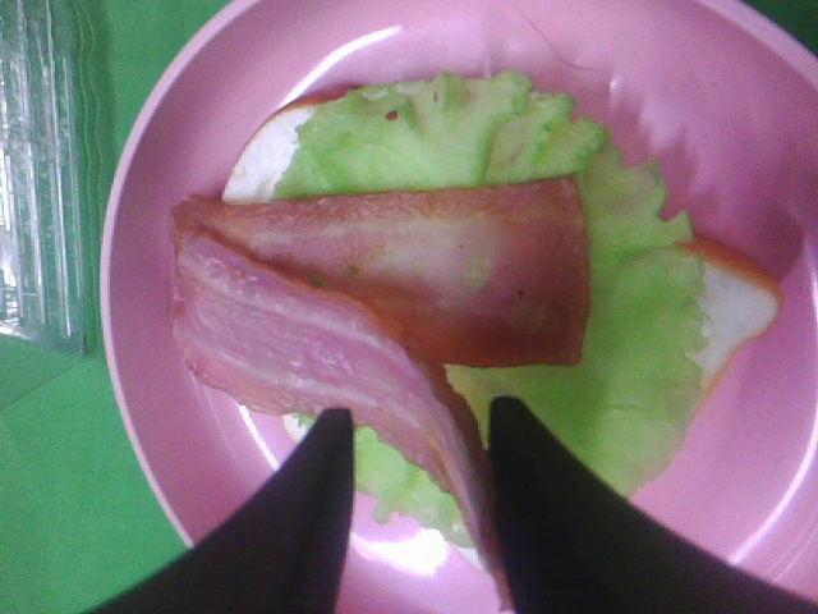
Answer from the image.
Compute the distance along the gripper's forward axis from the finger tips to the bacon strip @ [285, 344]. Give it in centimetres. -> 4.7 cm
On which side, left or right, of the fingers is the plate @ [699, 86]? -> Right
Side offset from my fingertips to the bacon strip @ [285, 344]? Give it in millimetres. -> Left 34 mm
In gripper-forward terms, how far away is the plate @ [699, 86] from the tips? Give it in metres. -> 0.043 m
